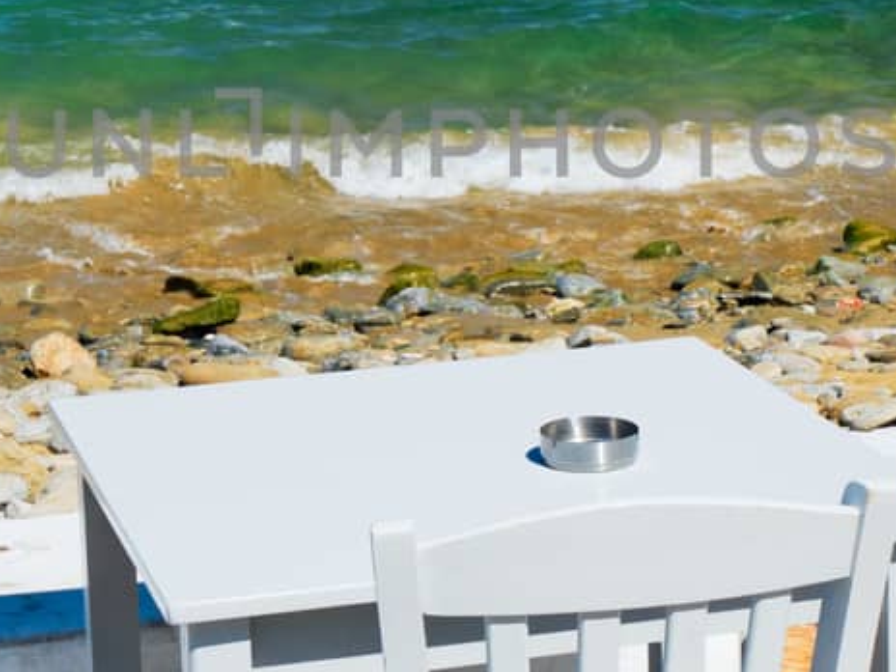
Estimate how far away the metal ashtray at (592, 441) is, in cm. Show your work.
Endpoints: (535, 445), (640, 444)
Physical span ≈ 10.8 cm
Apparent span = √((640 - 535)² + (445 - 444)²) = 105 px
Focal length ≈ 2390 px
Depth = focal length · physical span / apparent span = 2390 · 10.8 / 105 = 245.8 cm
